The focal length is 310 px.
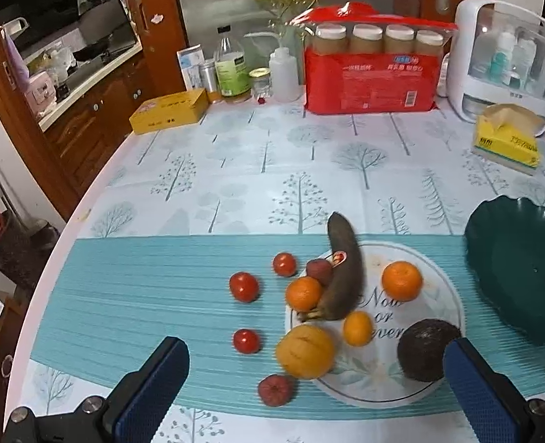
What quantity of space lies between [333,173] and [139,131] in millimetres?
496

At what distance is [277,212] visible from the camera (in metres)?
0.426

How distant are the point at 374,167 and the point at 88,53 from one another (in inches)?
78.49

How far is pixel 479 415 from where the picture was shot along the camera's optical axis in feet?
0.202

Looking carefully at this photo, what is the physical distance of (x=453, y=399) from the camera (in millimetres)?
222

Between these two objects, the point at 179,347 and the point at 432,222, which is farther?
the point at 432,222

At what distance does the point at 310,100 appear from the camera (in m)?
0.584

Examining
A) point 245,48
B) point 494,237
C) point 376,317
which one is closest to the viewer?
point 376,317

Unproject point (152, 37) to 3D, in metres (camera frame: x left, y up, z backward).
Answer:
(0.334, 0.494, -0.662)

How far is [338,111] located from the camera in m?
0.586

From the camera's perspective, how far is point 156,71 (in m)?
0.742

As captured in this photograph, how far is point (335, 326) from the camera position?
30.1 centimetres

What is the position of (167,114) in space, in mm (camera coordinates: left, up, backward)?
(247, 249, -649)

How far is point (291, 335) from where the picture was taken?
10.07 inches

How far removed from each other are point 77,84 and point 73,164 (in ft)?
1.513

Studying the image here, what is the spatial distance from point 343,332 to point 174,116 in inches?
23.35

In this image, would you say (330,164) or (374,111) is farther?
(374,111)

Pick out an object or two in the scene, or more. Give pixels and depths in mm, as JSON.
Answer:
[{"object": "banana", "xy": [343, 279], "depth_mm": 301}, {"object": "white plate", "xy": [438, 309], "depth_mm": 291}, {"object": "tabletop", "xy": [265, 166], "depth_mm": 503}]
